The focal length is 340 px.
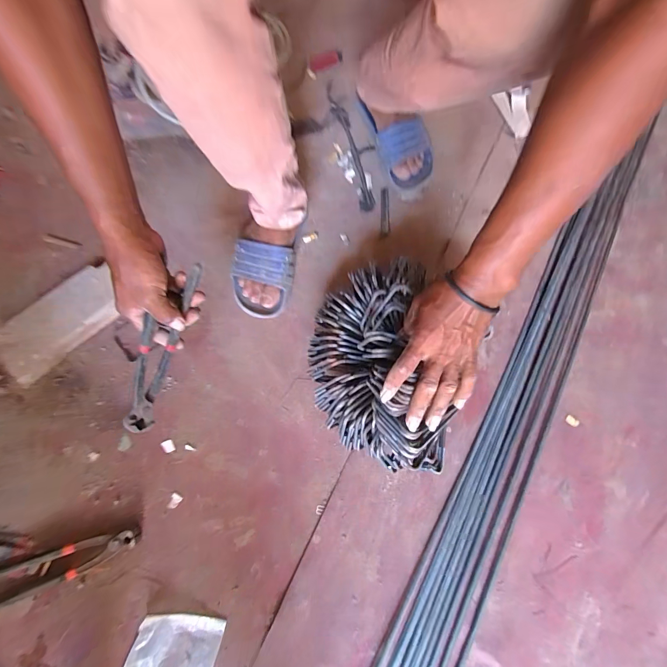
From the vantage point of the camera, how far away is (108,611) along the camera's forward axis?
1.552 feet

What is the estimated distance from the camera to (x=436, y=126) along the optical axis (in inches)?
29.39

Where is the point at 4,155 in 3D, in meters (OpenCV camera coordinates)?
(-0.706, -0.380, 0.730)

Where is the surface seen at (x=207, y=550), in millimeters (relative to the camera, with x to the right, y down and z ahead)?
(-189, 324, 498)

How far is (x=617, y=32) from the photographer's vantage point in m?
0.23

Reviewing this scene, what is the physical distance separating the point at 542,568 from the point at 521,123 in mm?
845

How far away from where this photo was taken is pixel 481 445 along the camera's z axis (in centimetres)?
55.1

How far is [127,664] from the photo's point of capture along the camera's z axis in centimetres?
44.9

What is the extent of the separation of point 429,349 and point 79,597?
1.985ft

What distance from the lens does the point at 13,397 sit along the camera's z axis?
0.57 meters

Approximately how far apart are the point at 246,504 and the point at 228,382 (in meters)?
0.19

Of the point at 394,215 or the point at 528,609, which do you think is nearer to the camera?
the point at 528,609

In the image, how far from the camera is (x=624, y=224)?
0.71 meters

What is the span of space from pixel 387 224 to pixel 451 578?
602mm

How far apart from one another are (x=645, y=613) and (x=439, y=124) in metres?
0.91

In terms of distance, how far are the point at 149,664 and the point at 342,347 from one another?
511mm

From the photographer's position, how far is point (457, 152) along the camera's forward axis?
0.74 metres

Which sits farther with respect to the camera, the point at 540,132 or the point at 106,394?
the point at 106,394

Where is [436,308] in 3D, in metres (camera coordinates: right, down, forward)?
(0.109, -0.025, 0.368)

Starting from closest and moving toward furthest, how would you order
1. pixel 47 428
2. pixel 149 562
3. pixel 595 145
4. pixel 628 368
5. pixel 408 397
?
pixel 595 145
pixel 408 397
pixel 149 562
pixel 47 428
pixel 628 368

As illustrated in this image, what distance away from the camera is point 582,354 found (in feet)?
2.04

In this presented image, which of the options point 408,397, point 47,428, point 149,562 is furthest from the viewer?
point 47,428

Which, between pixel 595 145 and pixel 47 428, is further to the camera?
pixel 47 428
